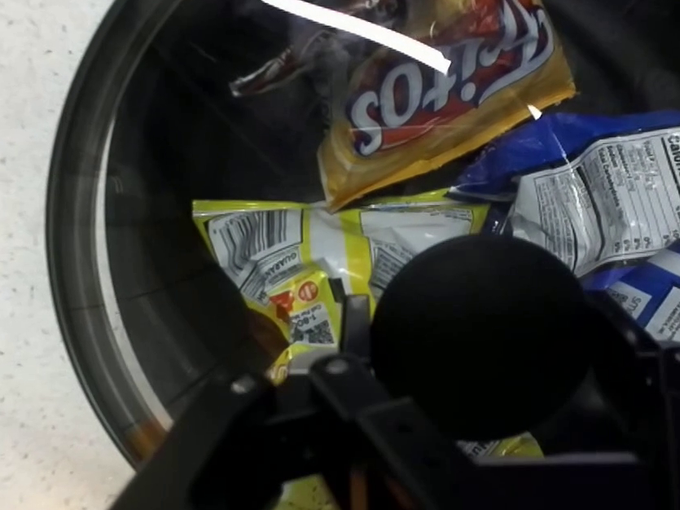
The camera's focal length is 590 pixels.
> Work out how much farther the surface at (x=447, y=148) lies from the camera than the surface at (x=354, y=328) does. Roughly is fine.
Something like 108 millimetres.
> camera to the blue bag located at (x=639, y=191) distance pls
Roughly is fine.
Estimated at 225 millimetres.
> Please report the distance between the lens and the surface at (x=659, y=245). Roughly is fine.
Roughly 225 millimetres.
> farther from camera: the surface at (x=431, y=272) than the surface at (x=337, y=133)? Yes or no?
no
